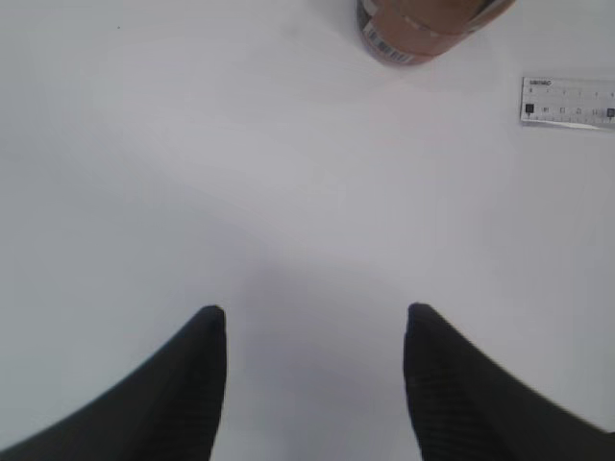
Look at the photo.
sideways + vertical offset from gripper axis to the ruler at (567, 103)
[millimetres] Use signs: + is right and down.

[+147, -34]

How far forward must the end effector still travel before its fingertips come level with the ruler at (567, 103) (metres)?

0.182

